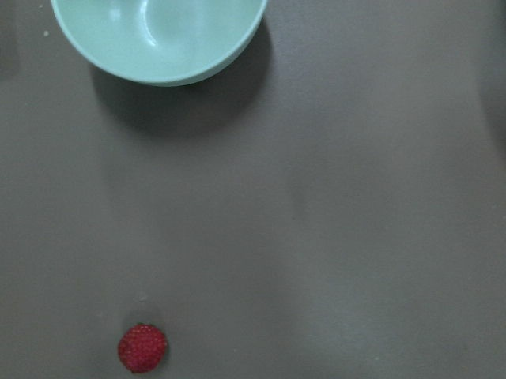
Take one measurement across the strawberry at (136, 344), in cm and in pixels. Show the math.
Physical size ≈ 2.9 cm
Edges: (124, 335), (159, 361)
Apparent size = √((159 − 124)² + (361 − 335)²) = 44 px
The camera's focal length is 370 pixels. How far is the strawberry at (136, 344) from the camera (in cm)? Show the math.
Depth = focal length × physical size ÷ apparent size = 370 × 2.9 ÷ 44 = 24.4 cm
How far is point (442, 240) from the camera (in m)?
0.26
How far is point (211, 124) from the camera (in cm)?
26.7
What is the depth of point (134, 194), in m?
0.27
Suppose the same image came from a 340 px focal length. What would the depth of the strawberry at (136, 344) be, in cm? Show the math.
Depth = focal length × physical size ÷ apparent size = 340 × 2.9 ÷ 44 = 22.4 cm
